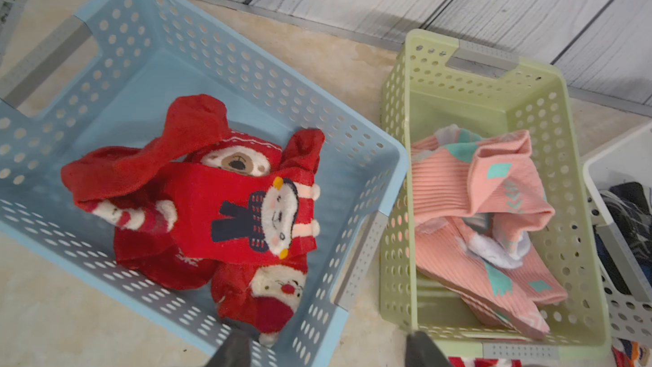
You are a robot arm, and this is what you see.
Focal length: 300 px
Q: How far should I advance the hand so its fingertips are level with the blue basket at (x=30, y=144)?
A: 16.6 cm
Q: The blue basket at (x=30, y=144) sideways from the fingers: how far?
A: 23.6 cm left
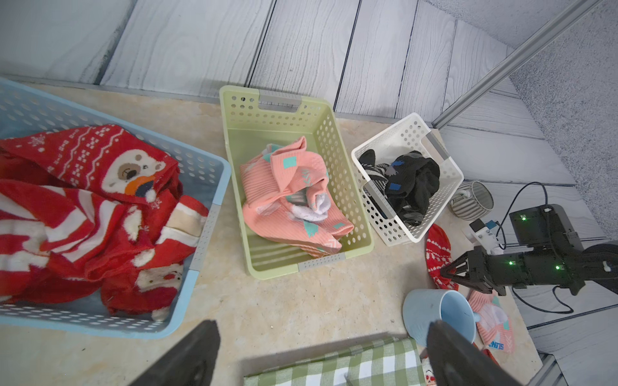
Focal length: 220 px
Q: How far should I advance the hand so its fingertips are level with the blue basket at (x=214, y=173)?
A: 24.9 cm
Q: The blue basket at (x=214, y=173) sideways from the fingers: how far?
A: 15.5 cm left
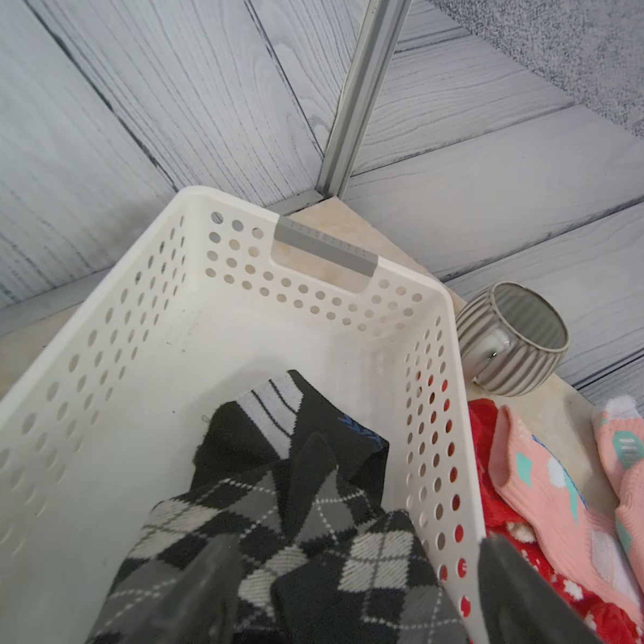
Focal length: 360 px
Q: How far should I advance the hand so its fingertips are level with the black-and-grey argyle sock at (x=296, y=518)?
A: 5.7 cm
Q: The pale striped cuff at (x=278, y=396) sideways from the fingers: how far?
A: 4.5 cm left
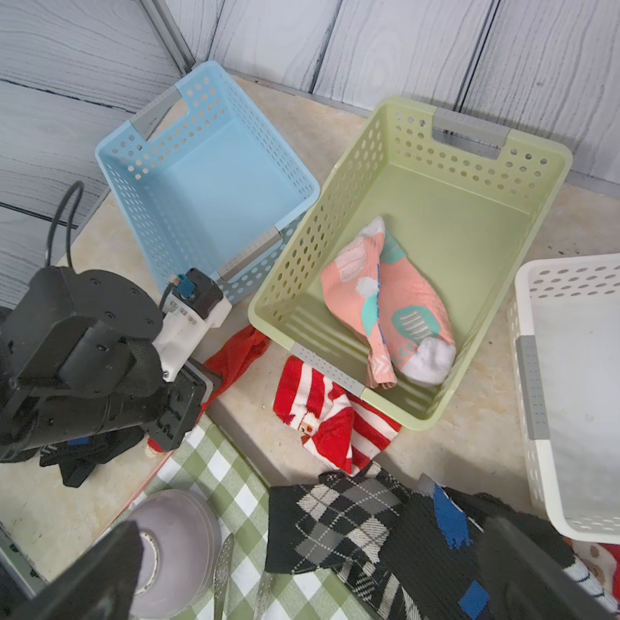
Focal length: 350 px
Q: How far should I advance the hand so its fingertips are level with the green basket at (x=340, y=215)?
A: 36.9 cm
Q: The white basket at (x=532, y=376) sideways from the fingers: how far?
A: 17.6 cm right
